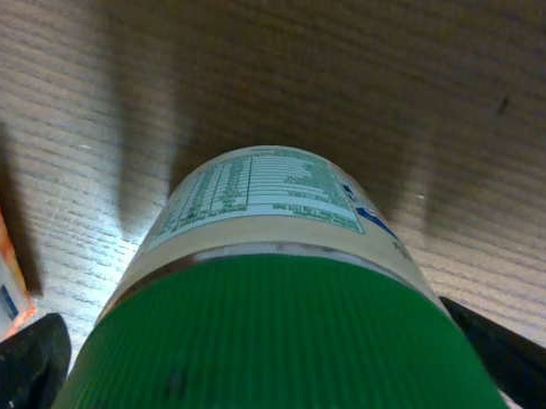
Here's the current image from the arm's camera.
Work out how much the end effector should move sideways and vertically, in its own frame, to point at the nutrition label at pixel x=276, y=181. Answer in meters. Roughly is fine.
Right: 0.01 m and up: 0.04 m.
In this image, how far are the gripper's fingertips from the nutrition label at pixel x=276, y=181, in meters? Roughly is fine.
0.04 m.
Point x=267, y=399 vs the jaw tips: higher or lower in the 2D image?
Lower.
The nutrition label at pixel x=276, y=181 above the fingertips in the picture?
Yes.
